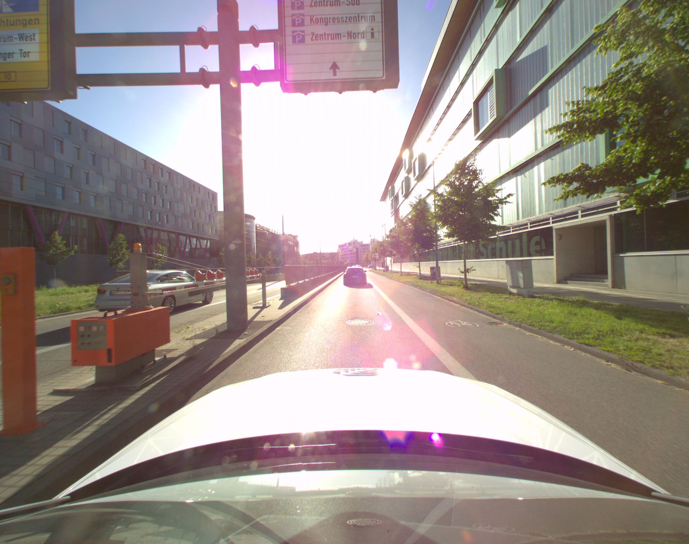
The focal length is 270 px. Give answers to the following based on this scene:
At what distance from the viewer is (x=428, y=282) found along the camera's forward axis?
18.4 m

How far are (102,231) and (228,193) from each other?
63007mm

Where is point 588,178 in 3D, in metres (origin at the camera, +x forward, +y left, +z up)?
(5.15, -4.77, 1.81)

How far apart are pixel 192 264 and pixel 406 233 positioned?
75.5m

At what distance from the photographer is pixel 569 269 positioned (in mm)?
13999

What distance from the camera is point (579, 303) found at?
793cm

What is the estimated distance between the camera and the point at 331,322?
7.39m

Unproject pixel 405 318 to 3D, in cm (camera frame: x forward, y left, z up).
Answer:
(773, -176, -130)

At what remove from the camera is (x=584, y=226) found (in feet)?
45.7

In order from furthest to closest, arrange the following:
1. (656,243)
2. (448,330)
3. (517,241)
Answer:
(517,241) → (656,243) → (448,330)

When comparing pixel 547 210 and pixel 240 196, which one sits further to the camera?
pixel 547 210

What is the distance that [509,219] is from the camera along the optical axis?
60.2 ft

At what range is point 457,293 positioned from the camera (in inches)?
473

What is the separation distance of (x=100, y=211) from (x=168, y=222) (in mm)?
18670

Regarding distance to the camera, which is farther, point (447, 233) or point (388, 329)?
point (447, 233)

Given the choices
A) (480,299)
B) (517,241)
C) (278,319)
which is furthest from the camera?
(517,241)

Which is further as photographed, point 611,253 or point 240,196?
point 611,253

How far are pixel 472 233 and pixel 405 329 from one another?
8.57m

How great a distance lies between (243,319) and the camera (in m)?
6.40

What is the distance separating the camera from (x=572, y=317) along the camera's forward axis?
6166 mm

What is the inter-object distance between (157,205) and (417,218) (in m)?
68.0

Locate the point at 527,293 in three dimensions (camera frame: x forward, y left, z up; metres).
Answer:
(10.24, -7.00, -0.80)

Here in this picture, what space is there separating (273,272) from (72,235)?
38091 mm
